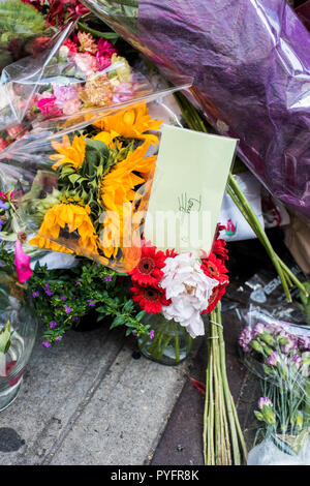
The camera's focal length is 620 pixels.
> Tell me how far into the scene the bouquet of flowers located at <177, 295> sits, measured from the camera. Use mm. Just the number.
948
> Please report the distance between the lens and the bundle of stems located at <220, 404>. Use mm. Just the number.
1063
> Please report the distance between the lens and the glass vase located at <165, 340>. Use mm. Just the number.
1102
